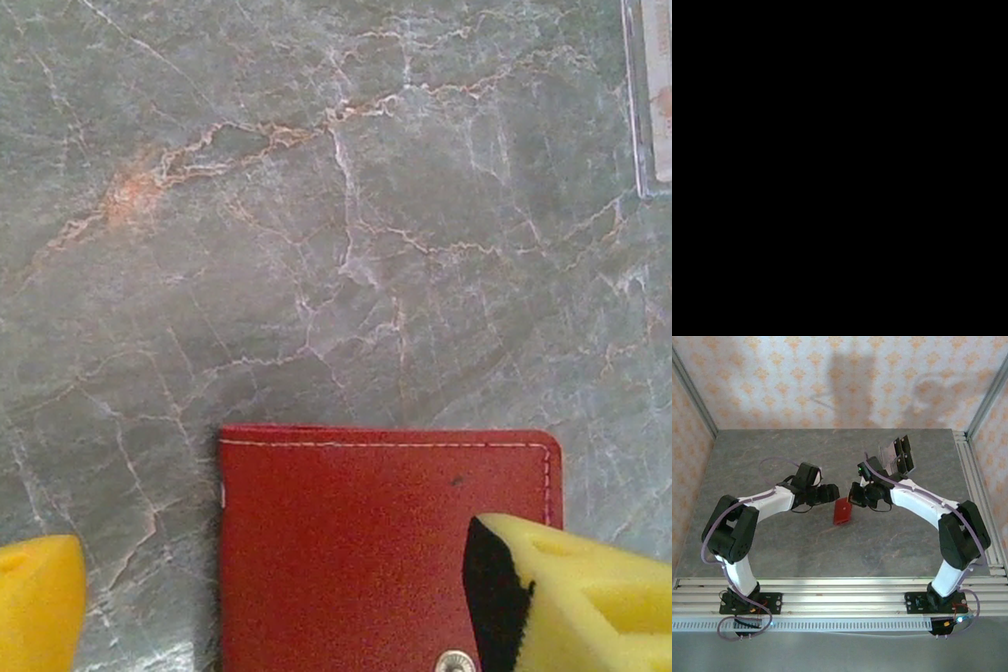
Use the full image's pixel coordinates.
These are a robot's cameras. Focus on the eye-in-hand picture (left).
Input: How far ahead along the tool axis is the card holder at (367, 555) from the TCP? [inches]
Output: ~1.3 in
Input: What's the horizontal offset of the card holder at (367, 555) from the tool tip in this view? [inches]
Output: right by 0.8 in
